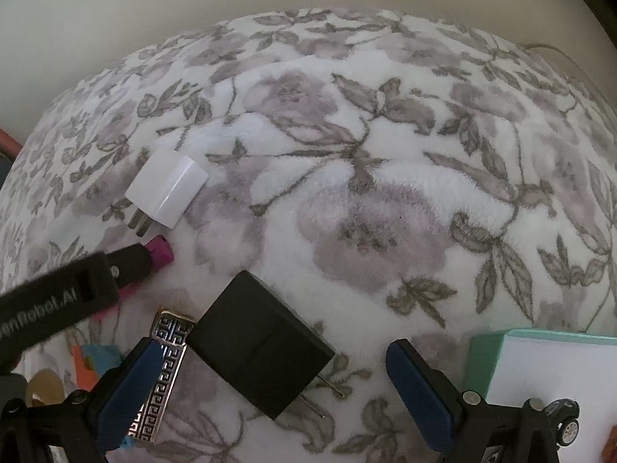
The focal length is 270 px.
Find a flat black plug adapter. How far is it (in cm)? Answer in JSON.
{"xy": [262, 353], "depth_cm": 10.2}
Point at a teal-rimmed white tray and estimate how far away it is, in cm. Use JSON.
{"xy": [482, 359], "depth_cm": 8.1}
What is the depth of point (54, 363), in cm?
17.1
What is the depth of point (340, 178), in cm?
13.5
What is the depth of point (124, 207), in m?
0.19
